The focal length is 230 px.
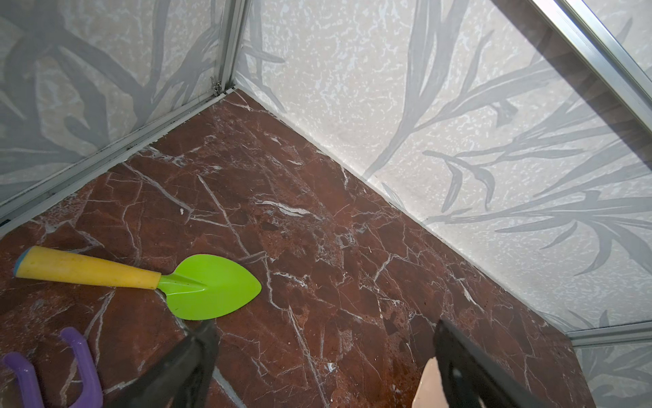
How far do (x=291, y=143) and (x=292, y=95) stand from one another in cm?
10.8

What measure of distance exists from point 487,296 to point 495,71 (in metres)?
0.476

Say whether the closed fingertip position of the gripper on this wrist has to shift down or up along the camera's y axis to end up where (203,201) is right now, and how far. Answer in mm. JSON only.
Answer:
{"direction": "up", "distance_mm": 53}

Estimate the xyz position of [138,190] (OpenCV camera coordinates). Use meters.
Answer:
(-0.242, -0.015, 0.296)

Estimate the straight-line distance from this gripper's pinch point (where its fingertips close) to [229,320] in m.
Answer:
0.229

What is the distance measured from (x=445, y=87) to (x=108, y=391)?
586mm

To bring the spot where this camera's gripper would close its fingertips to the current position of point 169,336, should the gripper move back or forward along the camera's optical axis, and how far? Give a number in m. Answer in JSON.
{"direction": "forward", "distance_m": 0.148}

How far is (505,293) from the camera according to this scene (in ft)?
2.022

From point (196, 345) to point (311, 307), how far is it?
272 mm

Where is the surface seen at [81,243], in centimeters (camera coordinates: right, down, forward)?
(-26.0, 4.0, 24.3)

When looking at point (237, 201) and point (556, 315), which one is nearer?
point (237, 201)

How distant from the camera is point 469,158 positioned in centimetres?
48.5

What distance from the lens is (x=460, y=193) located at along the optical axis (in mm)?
539

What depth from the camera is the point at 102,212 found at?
265 mm

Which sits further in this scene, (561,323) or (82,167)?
(561,323)

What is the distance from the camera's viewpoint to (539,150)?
1.434 feet

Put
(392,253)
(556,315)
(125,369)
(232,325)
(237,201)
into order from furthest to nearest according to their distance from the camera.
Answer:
(556,315) → (392,253) → (237,201) → (232,325) → (125,369)

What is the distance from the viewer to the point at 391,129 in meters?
0.495

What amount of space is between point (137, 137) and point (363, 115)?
0.420 m

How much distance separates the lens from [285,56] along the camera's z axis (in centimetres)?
46.5

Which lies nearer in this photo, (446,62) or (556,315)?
(446,62)

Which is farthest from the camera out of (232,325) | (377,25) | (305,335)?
(377,25)

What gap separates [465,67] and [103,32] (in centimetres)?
51.6

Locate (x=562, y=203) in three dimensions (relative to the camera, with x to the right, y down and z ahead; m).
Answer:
(0.507, 0.000, 0.486)

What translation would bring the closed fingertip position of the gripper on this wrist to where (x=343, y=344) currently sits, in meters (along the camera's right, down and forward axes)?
(0.027, 0.139, 0.235)

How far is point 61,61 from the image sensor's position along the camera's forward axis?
0.802ft

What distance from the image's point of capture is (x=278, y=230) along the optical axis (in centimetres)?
37.0
